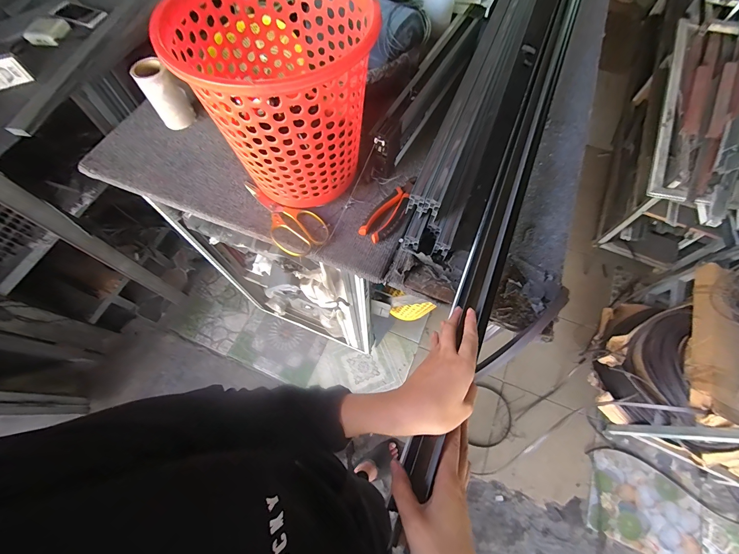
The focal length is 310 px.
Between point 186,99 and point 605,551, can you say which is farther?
point 605,551

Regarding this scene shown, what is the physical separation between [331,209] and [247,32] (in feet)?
0.910

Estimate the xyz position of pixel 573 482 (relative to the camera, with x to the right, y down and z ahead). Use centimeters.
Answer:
(82.9, 83.4, 126.4)

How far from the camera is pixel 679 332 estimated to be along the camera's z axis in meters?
1.048

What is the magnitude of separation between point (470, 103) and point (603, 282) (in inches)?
58.12

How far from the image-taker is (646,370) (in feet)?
3.601

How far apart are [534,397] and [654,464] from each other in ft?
1.633

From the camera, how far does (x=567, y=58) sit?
70.1 cm

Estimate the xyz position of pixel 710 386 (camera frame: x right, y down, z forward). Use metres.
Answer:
(0.993, 0.319, 0.905)

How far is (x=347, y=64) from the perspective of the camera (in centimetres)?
33.3

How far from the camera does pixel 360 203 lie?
547 mm

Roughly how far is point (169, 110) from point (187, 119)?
31mm

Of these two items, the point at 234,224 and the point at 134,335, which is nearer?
the point at 234,224

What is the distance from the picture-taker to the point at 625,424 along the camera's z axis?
1152mm

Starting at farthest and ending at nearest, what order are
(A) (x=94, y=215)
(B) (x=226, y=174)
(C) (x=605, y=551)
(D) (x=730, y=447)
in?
1. (A) (x=94, y=215)
2. (C) (x=605, y=551)
3. (D) (x=730, y=447)
4. (B) (x=226, y=174)

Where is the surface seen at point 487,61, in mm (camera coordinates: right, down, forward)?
(213, -386, 559)

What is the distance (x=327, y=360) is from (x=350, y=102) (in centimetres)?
120.0

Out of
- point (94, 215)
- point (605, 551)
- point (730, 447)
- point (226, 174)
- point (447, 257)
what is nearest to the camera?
point (447, 257)

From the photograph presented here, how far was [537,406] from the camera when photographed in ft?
4.351

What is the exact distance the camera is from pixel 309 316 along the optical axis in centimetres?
132.4

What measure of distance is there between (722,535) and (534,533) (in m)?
0.673

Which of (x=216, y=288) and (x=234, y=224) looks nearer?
(x=234, y=224)

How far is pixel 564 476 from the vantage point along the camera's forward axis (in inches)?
50.12
